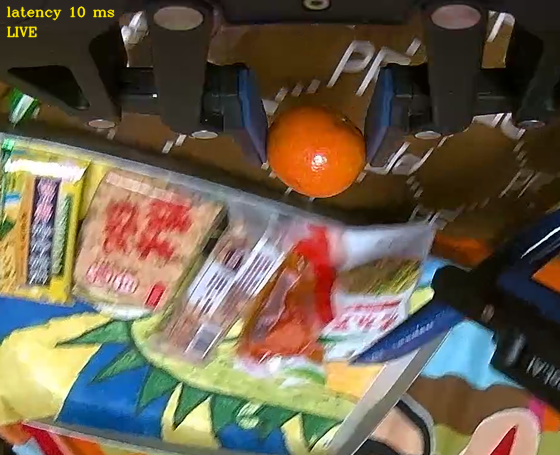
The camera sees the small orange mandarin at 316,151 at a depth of 14cm.
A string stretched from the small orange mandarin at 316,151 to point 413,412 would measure 36cm.
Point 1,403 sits 33cm from the camera.
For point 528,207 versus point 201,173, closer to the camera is point 201,173.
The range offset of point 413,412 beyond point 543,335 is 29cm.
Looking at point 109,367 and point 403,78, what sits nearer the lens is point 403,78.
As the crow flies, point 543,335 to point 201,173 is 20cm.
